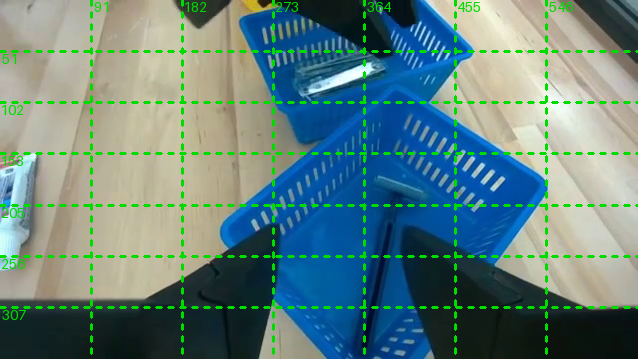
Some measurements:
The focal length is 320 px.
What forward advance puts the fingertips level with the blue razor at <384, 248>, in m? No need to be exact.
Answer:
Still 0.09 metres.
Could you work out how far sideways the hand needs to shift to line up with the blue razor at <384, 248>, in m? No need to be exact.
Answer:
0.03 metres right.
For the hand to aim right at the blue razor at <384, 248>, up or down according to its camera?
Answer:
Nudge it down.
